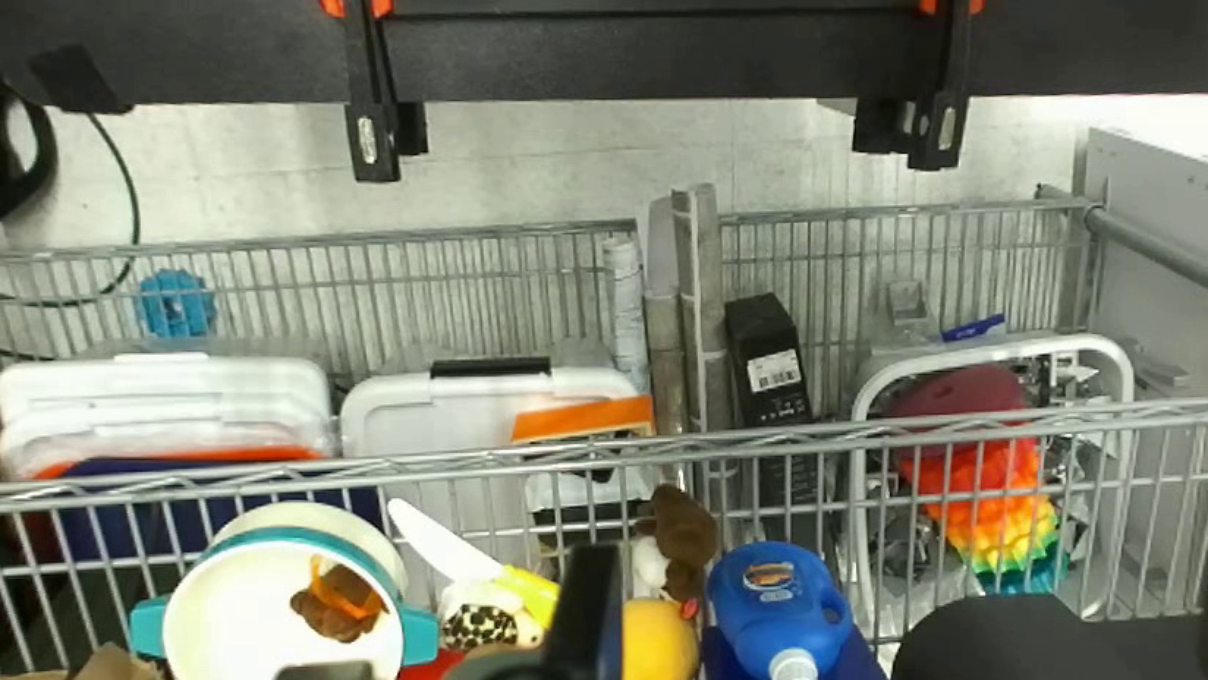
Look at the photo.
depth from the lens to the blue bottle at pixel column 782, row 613 59.6 cm
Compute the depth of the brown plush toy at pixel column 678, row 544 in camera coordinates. 62.2 cm
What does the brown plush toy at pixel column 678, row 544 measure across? 4.4 cm
